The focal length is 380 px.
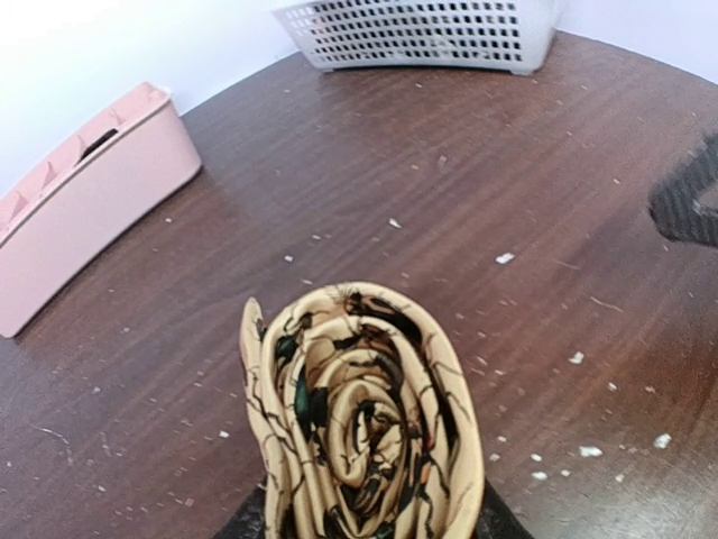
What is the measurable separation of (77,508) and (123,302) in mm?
153

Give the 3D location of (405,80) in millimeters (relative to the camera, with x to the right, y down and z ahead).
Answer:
(37, -206, 351)

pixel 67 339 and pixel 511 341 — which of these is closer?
pixel 511 341

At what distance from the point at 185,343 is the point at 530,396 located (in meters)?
0.187

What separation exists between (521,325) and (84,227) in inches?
13.83

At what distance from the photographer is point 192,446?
0.162 m

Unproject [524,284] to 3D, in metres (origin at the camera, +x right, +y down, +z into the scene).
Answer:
(0.075, 0.002, 0.174)

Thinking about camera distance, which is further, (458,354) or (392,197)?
(392,197)

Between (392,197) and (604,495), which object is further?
(392,197)

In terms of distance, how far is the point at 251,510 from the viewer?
0.065 metres

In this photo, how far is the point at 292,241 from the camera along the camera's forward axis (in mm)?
234

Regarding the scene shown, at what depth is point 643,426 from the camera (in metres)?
0.118

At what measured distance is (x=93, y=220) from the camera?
27.5 cm

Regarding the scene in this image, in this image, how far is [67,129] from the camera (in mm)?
410

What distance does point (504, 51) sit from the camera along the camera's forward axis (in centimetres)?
29.0

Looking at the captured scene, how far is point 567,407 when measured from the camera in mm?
133

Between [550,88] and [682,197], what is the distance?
259mm
